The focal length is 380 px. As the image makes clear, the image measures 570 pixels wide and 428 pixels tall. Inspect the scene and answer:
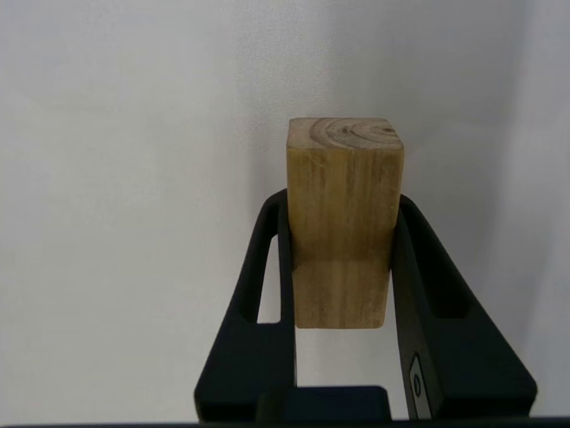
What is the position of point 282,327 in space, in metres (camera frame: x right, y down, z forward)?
(0.000, 0.023, 0.076)

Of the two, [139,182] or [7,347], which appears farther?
[7,347]

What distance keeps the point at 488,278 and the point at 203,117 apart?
0.124 m

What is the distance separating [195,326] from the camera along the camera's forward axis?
17.4 centimetres

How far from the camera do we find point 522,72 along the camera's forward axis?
4.63 inches

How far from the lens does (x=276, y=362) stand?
0.069 meters

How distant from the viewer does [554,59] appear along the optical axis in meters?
0.115

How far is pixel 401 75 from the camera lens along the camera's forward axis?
0.124 meters

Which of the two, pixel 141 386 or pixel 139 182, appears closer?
pixel 139 182

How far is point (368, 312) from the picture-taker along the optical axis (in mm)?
119

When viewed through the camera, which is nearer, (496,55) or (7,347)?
(496,55)

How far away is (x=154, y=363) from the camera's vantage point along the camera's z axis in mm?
185

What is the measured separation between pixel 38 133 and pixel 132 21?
0.190 ft

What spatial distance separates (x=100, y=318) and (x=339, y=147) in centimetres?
14.4

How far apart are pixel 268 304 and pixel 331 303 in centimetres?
5.1

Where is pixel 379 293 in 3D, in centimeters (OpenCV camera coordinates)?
(2.9, 2.4, 11.6)

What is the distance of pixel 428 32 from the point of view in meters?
0.118

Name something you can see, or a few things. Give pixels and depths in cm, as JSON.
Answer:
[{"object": "block", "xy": [343, 214], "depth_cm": 10.4}]
